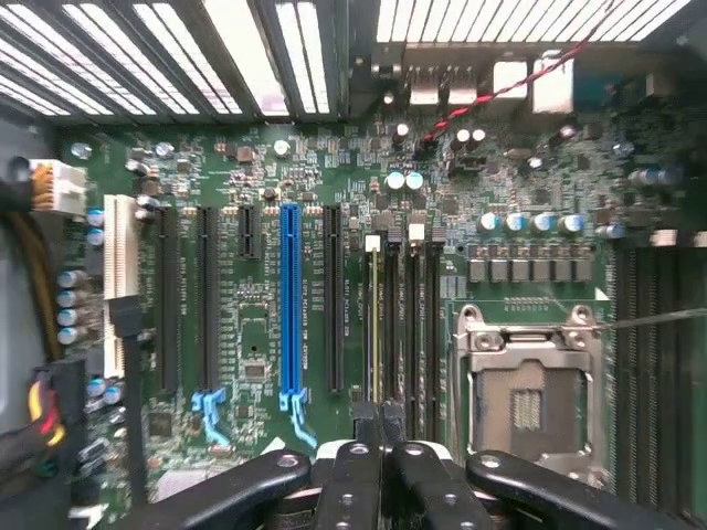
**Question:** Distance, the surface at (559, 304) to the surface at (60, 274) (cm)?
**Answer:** 24.8

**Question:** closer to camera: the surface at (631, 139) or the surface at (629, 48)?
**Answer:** surface at (629, 48)

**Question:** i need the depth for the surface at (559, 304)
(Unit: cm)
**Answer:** 21.7

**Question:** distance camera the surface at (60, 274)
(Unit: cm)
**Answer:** 21.1

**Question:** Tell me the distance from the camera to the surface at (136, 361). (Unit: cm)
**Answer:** 20.4

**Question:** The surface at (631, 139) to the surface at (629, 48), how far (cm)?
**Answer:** 5.0

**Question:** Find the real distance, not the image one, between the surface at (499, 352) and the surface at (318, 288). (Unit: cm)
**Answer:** 9.4

